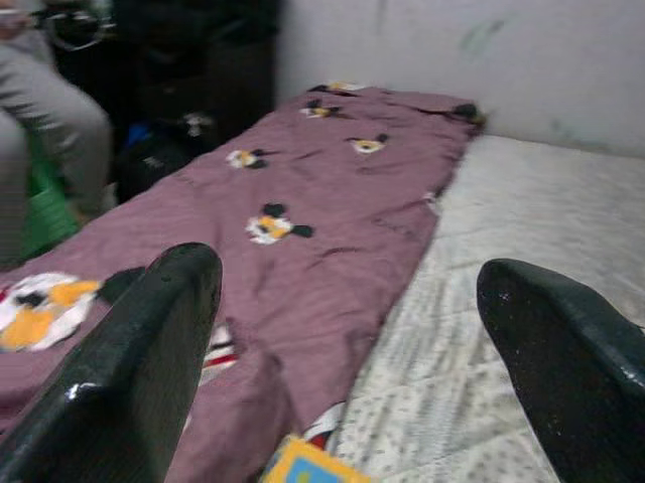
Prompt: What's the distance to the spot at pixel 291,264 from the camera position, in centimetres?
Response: Roughly 68.0 centimetres.

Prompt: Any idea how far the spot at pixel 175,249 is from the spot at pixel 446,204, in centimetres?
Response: Estimated: 85.3 centimetres.

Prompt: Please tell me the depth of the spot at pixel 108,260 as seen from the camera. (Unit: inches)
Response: The depth is 27.0 inches.

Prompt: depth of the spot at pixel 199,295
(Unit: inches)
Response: I'd say 3.4 inches.

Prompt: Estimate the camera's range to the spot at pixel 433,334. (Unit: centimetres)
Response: About 58.3 centimetres from the camera.

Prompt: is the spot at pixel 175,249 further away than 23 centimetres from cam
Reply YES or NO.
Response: NO

